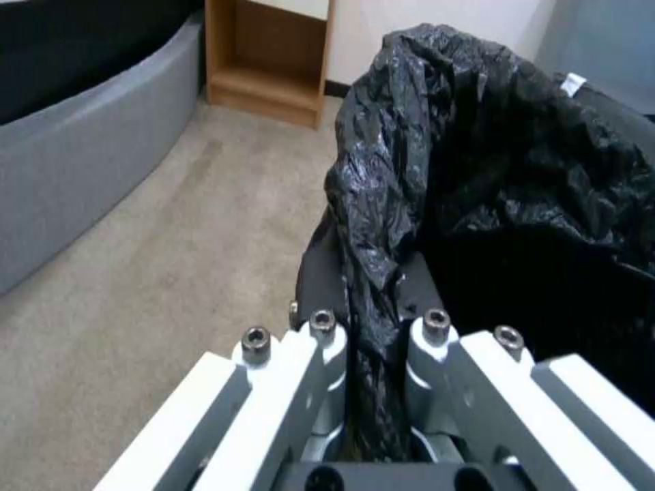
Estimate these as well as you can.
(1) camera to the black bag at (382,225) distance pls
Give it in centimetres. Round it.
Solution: 11 cm.
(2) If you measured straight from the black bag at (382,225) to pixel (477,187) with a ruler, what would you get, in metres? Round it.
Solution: 0.08 m.
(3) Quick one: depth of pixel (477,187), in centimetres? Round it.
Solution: 17 cm.
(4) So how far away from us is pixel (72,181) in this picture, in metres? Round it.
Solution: 0.61 m.
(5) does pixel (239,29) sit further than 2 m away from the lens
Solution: Nope.
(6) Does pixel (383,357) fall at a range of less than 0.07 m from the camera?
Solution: Nope.
